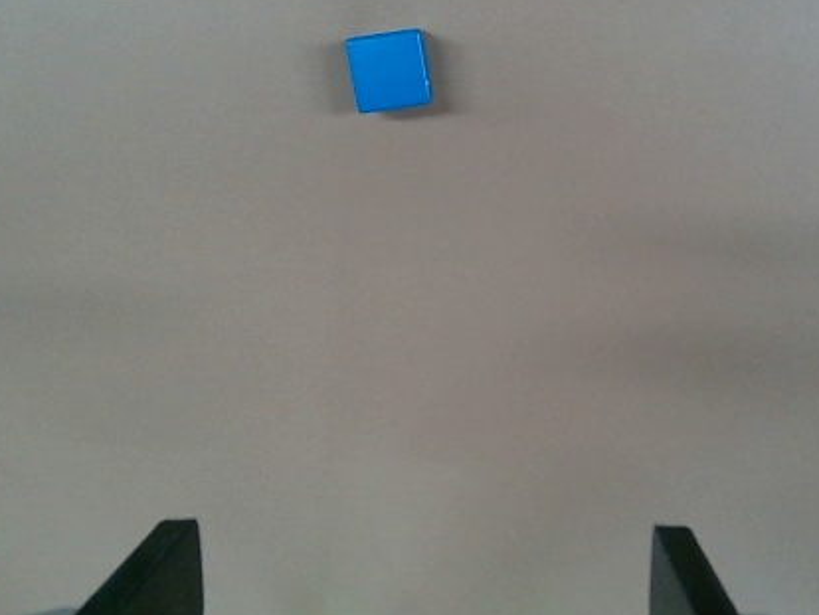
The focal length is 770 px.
(1) The blue block at (x=386, y=62): lateral and vertical shift needed to align the TCP?
Solution: The in-plane displacement between the gripper axis and the blue block at (x=386, y=62) amounts to 0.051 m to the left and 0.153 m up.
(2) Could you estimate how far the blue block at (x=386, y=62) is from the camera?
Solution: In camera coordinates, the blue block at (x=386, y=62) has a depth of 0.507 m.
